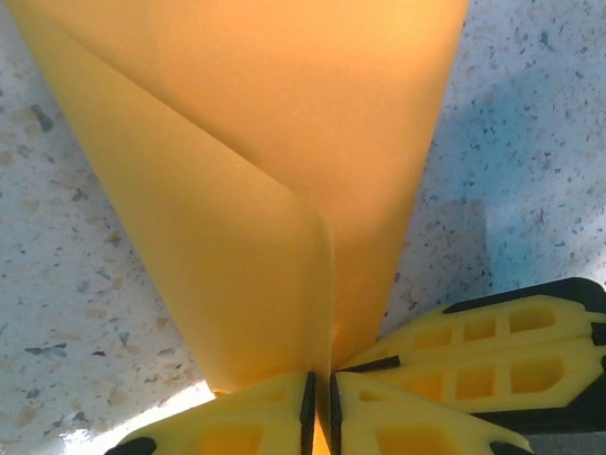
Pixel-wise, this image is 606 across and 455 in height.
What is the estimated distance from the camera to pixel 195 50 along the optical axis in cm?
8.3

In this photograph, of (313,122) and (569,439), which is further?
(313,122)

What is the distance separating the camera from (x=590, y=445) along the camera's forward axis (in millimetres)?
67

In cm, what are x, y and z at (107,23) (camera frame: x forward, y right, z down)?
(7.5, -3.3, -3.5)

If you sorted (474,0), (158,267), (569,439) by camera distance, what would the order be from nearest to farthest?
(569,439), (158,267), (474,0)

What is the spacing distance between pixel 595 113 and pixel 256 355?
136 mm

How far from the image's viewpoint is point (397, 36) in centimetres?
10.0

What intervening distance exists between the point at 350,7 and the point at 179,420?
0.283 ft

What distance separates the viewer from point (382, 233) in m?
0.112

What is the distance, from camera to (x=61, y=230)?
83 mm

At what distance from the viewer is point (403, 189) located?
0.111 metres

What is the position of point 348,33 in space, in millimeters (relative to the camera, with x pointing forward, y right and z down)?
(95, 10, -42)

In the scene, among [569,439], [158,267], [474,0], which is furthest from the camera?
[474,0]

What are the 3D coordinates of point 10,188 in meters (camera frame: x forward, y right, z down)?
(0.078, -0.051, -0.007)

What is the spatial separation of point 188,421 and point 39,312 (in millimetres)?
39

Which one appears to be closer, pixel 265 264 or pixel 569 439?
pixel 569 439

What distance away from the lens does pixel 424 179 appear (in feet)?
0.386

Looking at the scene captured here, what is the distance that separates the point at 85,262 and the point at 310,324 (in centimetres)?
4.9

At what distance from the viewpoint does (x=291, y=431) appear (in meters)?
0.065

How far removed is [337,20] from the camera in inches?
3.67

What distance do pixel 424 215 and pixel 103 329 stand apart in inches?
3.29
